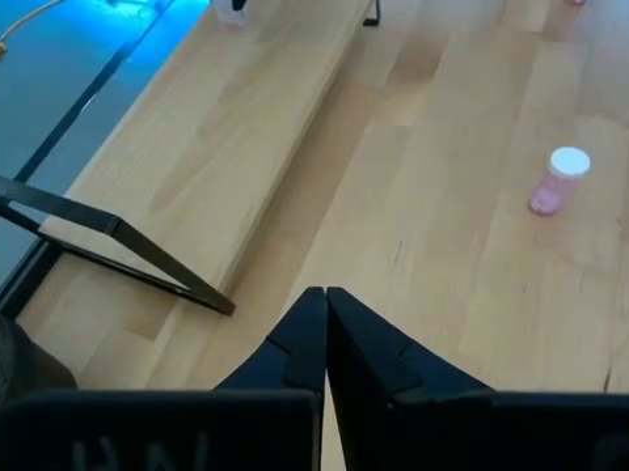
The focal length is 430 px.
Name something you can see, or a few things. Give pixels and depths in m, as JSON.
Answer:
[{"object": "pink bottle", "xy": [556, 181], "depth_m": 0.343}]

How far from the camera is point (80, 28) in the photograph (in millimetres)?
2168

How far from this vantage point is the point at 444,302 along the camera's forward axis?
0.352 m

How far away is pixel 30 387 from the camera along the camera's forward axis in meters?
0.271

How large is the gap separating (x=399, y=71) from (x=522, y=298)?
11.22 inches

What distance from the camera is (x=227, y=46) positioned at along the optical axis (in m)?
0.472

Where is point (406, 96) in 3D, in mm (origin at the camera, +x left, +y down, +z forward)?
(-99, -151, 468)

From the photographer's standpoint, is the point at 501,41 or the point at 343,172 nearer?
the point at 343,172

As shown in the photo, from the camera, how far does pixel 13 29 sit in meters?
2.222

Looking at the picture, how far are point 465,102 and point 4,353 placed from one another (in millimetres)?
464

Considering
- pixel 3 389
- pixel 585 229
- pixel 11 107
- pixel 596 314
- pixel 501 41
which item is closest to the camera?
pixel 3 389

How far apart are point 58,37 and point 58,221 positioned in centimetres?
233.5

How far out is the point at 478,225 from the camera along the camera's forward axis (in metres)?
0.382

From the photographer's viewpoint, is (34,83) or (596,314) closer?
(596,314)

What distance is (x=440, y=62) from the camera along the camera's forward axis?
48.8 centimetres

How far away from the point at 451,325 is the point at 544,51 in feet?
1.099

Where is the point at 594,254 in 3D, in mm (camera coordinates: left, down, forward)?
(-226, 16, 359)

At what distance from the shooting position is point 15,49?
6.990ft
